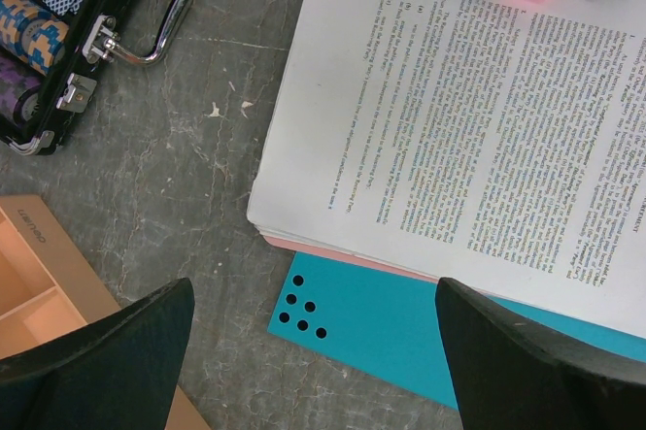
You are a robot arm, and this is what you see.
<question>How much lateral travel brings the tool tip in line with the peach file rack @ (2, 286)?</question>
<answer>25.5 cm to the left.</answer>
<question>Going 30 cm along the direction the fingers point: short of the peach file rack still? (Y/N)</question>
<answer>N.</answer>
<question>how much further does the gripper need to advance to be level with the blue folder</question>
<answer>About 7.1 cm.</answer>
